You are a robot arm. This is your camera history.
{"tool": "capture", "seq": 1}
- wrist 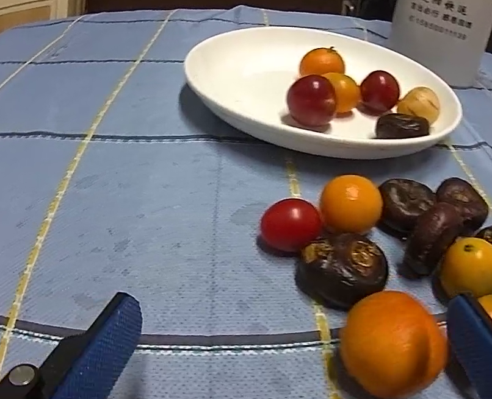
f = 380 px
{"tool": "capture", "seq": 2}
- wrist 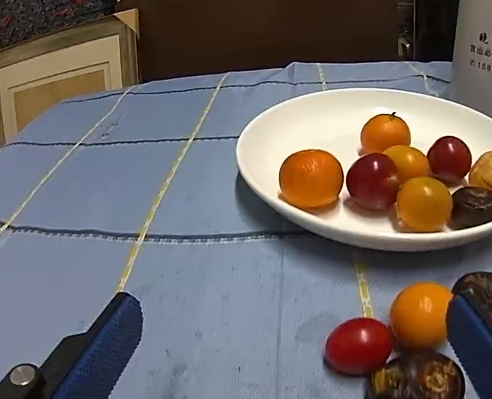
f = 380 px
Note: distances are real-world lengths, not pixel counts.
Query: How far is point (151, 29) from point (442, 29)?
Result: 92 cm
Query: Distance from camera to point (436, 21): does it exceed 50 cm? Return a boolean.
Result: true
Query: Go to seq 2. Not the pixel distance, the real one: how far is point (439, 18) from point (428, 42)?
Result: 9 cm
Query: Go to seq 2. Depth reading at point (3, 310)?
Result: 23 cm
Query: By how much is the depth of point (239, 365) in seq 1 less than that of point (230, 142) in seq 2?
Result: 25 cm
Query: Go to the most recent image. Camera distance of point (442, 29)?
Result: 98 cm
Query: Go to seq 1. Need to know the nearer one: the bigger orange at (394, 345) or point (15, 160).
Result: the bigger orange at (394, 345)
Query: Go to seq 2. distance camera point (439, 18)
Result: 96 cm
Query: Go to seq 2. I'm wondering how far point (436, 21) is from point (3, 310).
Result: 125 cm
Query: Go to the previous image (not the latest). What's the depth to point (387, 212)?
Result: 21 cm
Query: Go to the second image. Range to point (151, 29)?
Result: 108 cm
